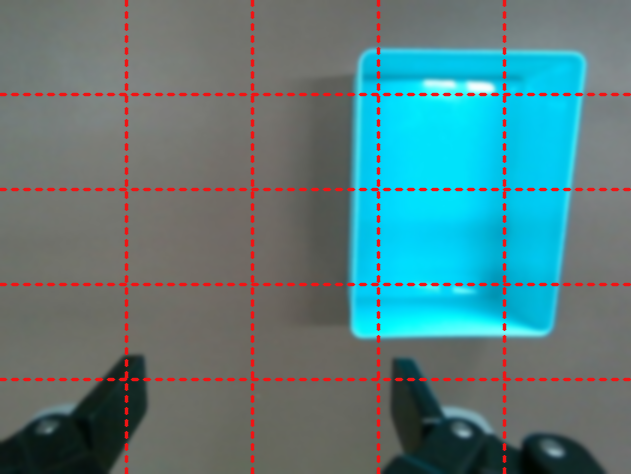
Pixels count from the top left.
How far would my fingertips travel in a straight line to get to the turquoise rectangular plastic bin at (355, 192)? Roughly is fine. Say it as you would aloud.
Twelve inches.
